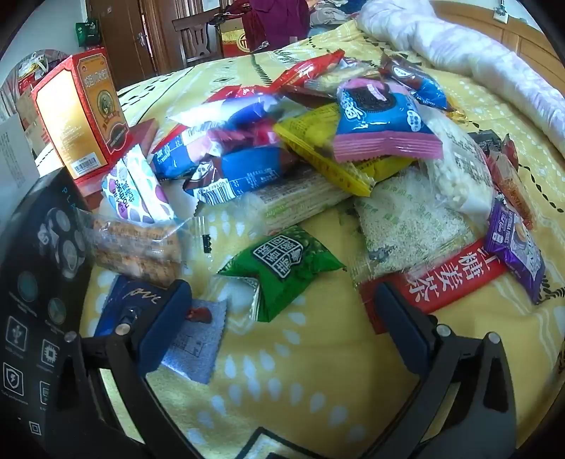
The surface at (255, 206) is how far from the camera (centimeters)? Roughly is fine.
Approximately 11 cm.
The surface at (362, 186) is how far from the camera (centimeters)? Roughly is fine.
Approximately 10 cm.
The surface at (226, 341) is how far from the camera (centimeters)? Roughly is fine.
Approximately 9 cm.
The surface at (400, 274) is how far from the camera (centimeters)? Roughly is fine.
Approximately 10 cm.
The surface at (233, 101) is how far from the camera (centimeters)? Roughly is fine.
Approximately 13 cm.
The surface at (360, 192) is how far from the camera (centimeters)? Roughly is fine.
Approximately 11 cm.
